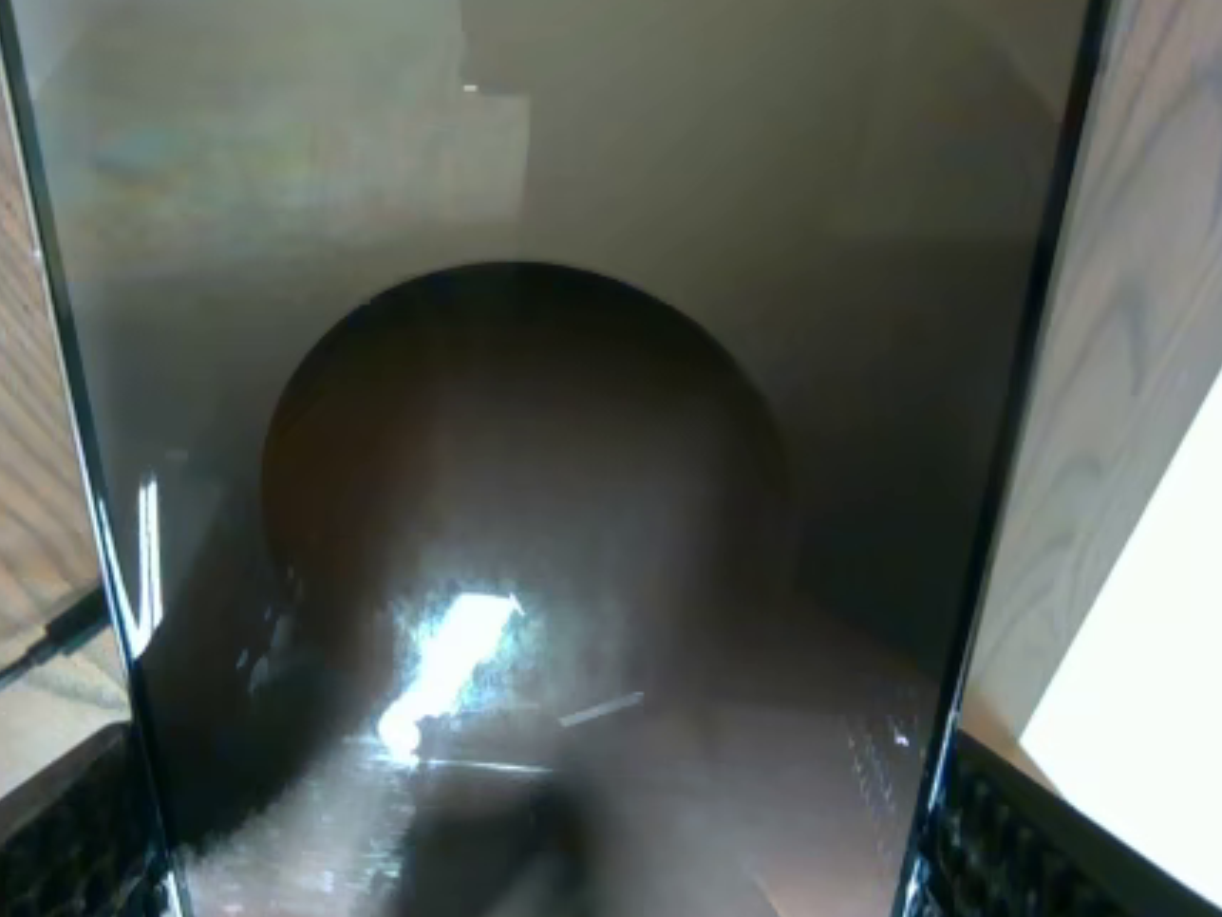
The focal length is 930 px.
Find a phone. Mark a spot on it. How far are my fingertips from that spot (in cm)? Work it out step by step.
Where the fingertips would meet: at (549, 782), depth ≈ 9.5 cm
Phone: at (542, 229), depth ≈ 7.1 cm
Ahead = object depth - fingertip depth = 7.1 - 9.5 = -2.4 cm
Right of the fingertips ≈ 0.0 cm
Down from the fingertips ≈ -5.1 cm
Straight-line distance = √(ahead² + right² + down²) = √((-2.4)² + 0.0² + (-5.1)²) = 5.6 cm
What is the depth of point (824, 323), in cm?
7.2
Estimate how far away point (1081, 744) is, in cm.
84.1
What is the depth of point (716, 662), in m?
0.083
